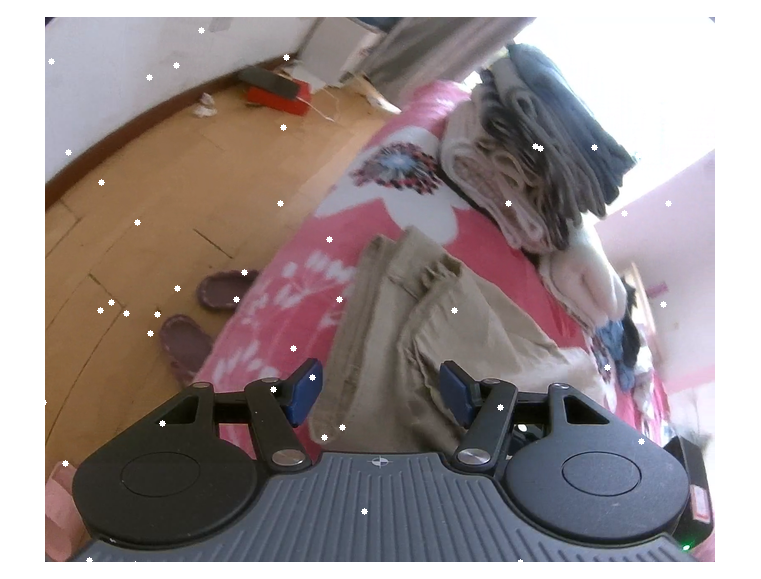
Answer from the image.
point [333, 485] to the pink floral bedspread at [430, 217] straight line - 31.9 cm.
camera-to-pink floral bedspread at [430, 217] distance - 34.0 cm.
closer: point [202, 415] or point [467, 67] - Point [202, 415].
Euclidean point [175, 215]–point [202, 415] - 74.7 cm.
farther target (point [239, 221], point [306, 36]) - Point [306, 36].
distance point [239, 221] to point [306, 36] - 101.2 cm.
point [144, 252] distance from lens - 55.0 cm.
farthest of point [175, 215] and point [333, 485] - Point [175, 215].
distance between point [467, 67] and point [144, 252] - 152.6 cm.
